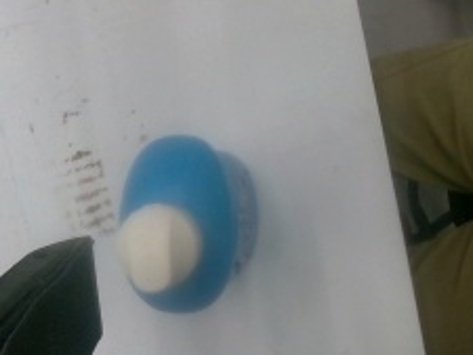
[request] How much distance lies between the white cap seen at (158, 238) and the bottle seen at (186, 236), point to point?
[reply] 0.4 inches
[request] Teleop here, how wide is the white cap seen at (158, 238) so I can set the jaws?
[reply] 1.3 inches
[request] Checking: how far is the bottle seen at (186, 236) from my camera right now?
[reply] 7.0 inches
